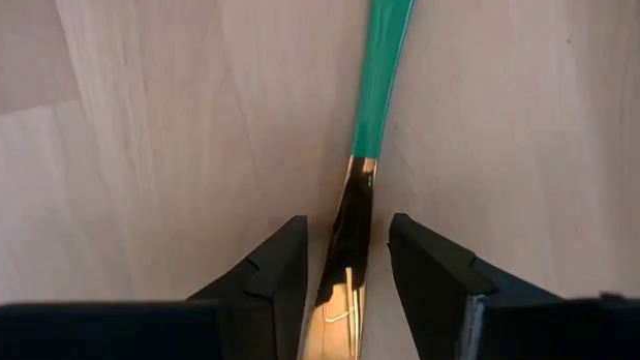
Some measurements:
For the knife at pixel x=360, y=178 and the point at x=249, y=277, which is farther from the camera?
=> knife at pixel x=360, y=178
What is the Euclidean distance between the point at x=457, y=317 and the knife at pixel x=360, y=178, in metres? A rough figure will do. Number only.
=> 0.06
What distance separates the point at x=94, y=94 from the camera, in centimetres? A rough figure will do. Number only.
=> 11
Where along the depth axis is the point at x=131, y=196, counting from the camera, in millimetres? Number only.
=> 110
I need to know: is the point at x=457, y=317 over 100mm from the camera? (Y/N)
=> N
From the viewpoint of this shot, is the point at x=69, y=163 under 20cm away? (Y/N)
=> Y
